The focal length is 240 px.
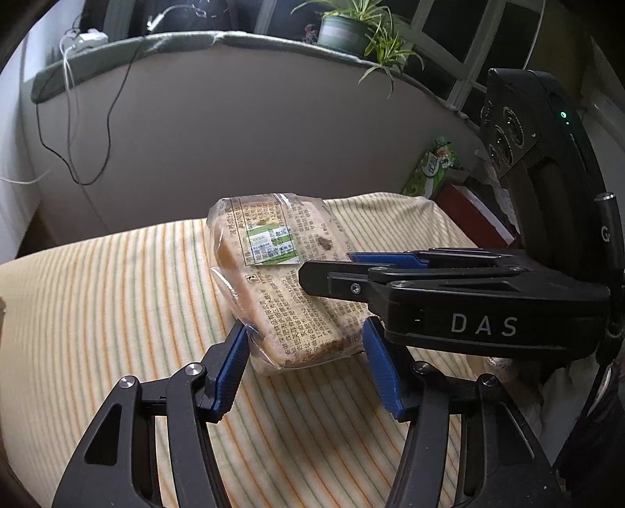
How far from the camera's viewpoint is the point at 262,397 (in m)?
0.134

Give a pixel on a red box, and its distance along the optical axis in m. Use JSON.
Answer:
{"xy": [473, 215], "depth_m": 0.665}

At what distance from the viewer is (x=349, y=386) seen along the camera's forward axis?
152 mm

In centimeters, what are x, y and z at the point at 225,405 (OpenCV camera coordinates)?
(-2.8, 5.0, 6.8)

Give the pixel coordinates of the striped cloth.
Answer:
[97, 312]

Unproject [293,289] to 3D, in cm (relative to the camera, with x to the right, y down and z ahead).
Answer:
(-0.7, 1.6, 12.7)

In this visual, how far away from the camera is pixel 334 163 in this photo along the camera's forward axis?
25.02 inches

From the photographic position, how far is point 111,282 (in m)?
0.147

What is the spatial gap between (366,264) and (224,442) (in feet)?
0.437

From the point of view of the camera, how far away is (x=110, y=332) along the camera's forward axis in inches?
4.90

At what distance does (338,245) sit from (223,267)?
74mm

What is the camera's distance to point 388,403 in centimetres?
6.8

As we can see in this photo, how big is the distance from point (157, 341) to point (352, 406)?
142mm

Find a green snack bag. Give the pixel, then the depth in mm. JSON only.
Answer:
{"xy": [434, 167], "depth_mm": 709}

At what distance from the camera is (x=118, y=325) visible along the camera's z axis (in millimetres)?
130

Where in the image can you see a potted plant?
(351,31)

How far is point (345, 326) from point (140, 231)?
0.199 m

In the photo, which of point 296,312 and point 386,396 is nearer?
point 386,396

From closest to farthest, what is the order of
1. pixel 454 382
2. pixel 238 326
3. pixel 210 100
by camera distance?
pixel 454 382 < pixel 238 326 < pixel 210 100

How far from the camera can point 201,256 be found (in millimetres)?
191
